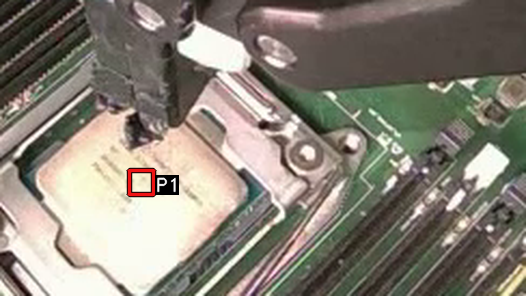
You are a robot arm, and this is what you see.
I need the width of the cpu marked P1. 4.3 cm
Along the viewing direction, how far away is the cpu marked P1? 21.2 cm
